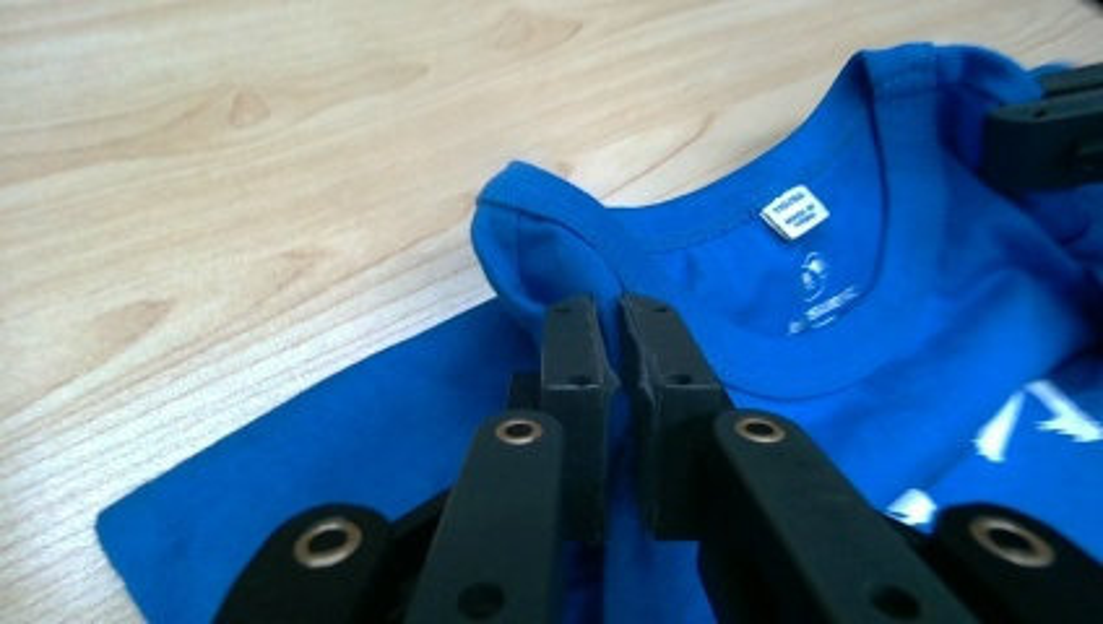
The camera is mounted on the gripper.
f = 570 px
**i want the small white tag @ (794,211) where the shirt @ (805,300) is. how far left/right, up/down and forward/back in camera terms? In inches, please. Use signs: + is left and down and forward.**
-0.1, 1.0, -0.1

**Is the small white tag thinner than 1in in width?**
yes

